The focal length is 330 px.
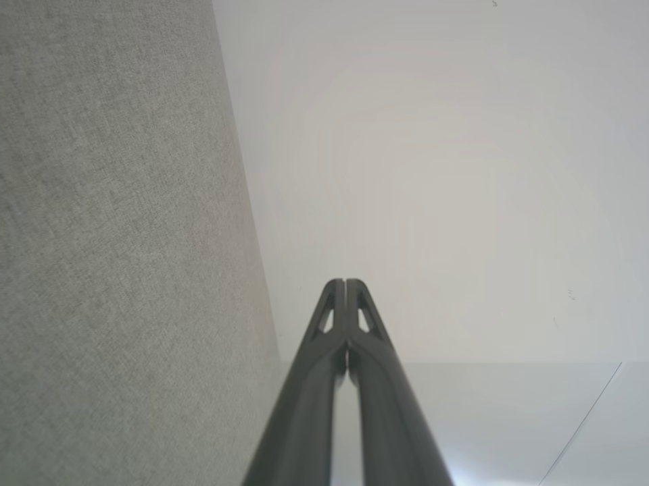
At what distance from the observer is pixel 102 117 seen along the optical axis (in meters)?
0.182

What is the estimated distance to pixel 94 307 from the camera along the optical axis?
0.585 ft

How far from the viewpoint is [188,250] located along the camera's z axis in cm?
26.4

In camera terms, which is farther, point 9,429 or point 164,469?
point 164,469

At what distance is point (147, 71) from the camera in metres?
0.218

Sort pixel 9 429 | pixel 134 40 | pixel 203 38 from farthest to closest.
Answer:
pixel 203 38, pixel 134 40, pixel 9 429

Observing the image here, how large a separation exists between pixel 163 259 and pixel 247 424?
26.3cm

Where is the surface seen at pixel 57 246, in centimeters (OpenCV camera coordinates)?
(-12.1, 0.1, 15.8)

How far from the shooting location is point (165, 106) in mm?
238

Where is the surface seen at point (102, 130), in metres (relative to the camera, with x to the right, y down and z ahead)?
(-0.119, -0.061, 0.183)

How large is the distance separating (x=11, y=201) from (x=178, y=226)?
114mm

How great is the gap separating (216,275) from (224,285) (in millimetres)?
22

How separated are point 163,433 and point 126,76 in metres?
0.235

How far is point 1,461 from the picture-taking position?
0.452 ft

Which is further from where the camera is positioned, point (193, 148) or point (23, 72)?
point (193, 148)

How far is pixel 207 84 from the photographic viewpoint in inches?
12.09

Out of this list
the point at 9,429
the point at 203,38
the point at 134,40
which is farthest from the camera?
the point at 203,38

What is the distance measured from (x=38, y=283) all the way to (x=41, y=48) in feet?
0.340

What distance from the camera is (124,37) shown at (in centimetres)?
19.9

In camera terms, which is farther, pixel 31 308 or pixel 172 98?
pixel 172 98

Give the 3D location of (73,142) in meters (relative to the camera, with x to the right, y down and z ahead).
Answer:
(-0.121, -0.049, 0.166)

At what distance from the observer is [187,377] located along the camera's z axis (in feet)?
0.873

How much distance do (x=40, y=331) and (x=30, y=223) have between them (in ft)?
0.153
